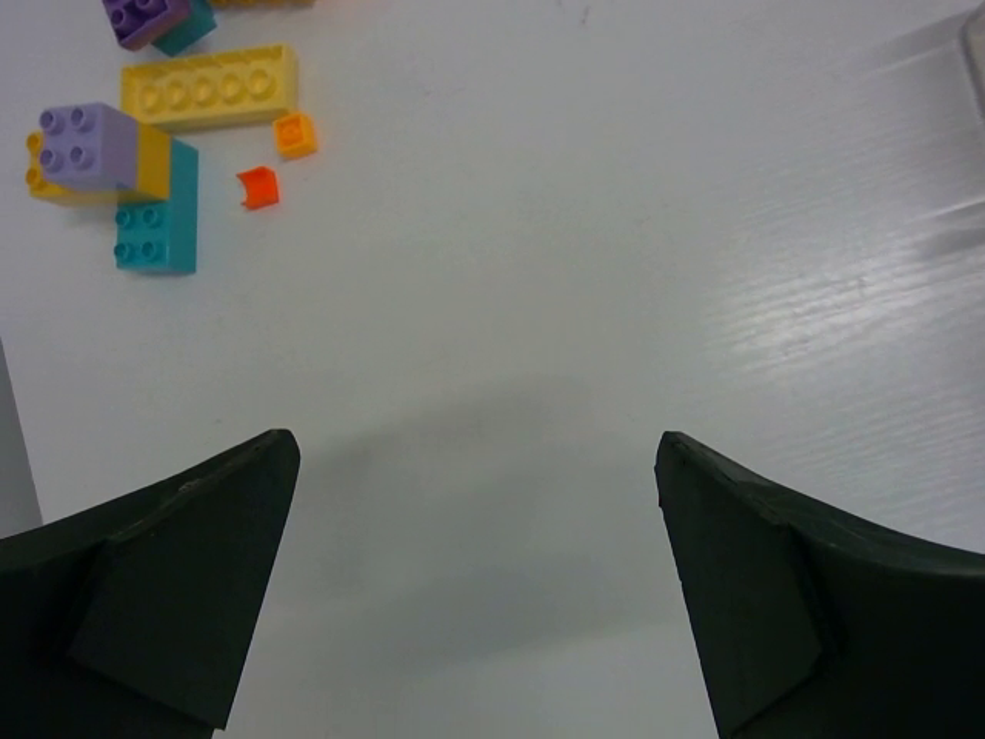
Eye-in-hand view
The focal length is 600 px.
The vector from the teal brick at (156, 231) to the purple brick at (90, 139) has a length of 4.9 centimeters.
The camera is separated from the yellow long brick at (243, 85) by 28.7 centimeters.
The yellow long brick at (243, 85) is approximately 3.4 centimeters in width.
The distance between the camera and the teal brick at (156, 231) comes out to 28.8 centimeters.
